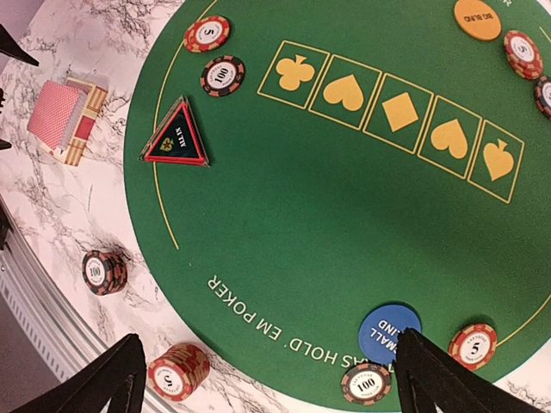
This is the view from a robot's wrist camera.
### If the photo were flipped upside down, which of the round blue marker at (381, 327) or the round orange marker at (477, 17) would end up nearer the bottom edge?
The round orange marker

### Moving the round orange marker at (477, 17) the least distance sideways to touch a side border, which border, left or right, would it touch?
Right

### If you convert top-origin pixel y to y-up coordinates using y' = height - y, which has the smaller y', the round orange marker at (477, 17) or the round blue marker at (381, 327)?
The round blue marker

### Put a dot at the midpoint of the round blue marker at (381, 327) and the round orange marker at (477, 17): is the round orange marker at (477, 17) to the dot's left or right?
Right

### To approach the round blue marker at (381, 327) from its side facing toward the gripper, should you come in from the left or right, in the camera's view?
Left

